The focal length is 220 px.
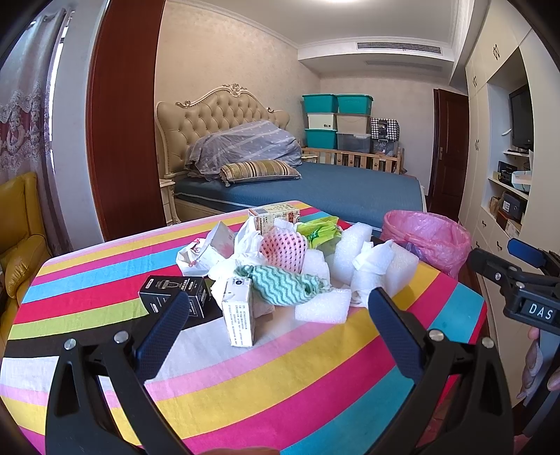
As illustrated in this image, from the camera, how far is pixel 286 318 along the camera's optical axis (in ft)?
0.819

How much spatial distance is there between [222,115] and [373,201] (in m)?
1.841

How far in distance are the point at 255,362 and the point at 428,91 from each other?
14.665 feet

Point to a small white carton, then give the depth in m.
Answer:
(240,317), 0.184 m

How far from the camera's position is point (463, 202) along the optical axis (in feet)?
6.763

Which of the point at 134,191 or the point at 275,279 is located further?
the point at 134,191

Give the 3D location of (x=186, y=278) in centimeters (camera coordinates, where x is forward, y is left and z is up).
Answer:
(25.4, 11.9, -6.1)

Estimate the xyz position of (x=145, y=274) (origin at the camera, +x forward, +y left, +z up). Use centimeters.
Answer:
(32.0, 23.6, -7.6)

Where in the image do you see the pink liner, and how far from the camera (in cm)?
(431,242), 34.5 cm

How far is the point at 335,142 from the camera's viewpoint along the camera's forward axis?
10.784 feet

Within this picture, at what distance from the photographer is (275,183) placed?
58.15 inches

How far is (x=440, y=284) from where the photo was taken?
284 millimetres

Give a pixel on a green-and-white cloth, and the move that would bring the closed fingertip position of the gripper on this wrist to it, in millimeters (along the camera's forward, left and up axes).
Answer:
(284, 285), offset (71, -4, -17)

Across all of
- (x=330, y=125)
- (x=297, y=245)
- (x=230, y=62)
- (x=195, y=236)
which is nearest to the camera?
(x=297, y=245)

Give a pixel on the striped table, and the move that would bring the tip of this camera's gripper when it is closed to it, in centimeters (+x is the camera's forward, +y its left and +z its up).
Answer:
(245, 378), offset (4.3, 3.3, -10.9)

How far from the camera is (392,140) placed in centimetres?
273.0

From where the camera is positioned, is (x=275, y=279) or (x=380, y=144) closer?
(x=275, y=279)

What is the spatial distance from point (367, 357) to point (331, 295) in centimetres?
8.3

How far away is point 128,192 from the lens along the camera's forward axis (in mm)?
627

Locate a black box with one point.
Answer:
[172, 291]

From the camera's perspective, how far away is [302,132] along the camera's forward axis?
353.9cm

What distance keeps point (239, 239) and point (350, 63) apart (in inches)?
166.36
